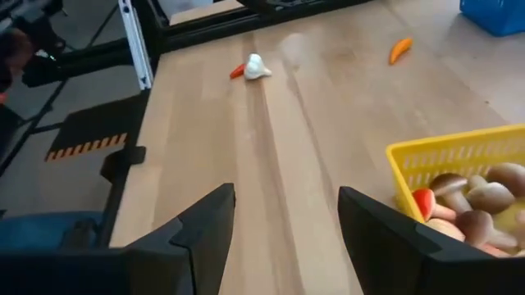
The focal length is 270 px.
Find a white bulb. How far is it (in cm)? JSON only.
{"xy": [256, 70], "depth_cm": 38.8}
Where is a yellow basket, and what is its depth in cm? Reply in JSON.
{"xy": [462, 154], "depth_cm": 21.1}
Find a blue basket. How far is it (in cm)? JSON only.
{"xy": [498, 15], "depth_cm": 33.6}
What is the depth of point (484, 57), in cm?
33.1
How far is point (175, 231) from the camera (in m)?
0.065
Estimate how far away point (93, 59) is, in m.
0.532
